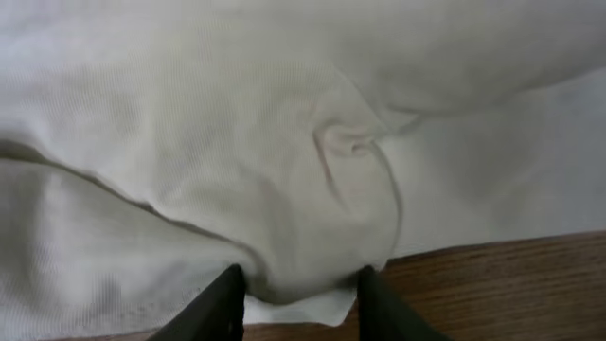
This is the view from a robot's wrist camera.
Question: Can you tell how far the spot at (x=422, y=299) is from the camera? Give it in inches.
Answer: 4.3 in

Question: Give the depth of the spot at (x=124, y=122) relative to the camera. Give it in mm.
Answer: 95 mm

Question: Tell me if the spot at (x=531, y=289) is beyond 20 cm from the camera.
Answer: nope

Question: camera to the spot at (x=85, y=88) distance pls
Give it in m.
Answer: 0.095 m

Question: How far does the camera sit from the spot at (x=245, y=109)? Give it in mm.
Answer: 95 mm

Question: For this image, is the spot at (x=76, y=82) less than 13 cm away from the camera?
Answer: yep

